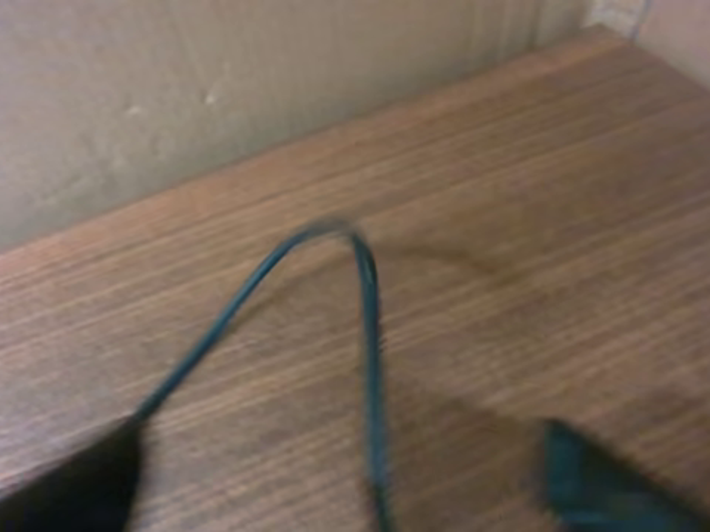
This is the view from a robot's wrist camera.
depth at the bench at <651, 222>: 19.3 centimeters.
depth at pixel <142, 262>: 20.8 centimeters.
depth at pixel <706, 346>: 16.1 centimeters.
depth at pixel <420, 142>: 23.4 centimeters.
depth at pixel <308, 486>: 14.8 centimeters.
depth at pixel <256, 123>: 24.9 centimeters.
